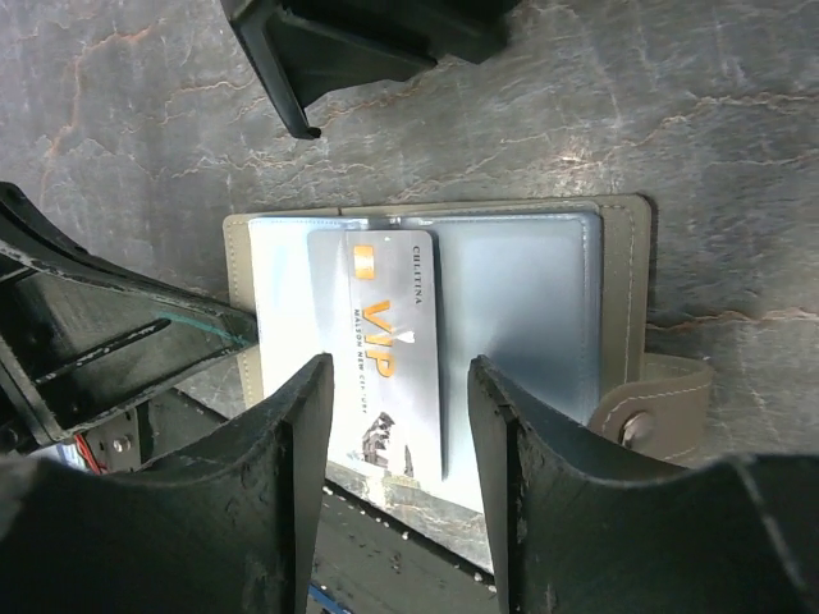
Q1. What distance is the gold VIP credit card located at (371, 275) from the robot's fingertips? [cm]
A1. 3.5cm

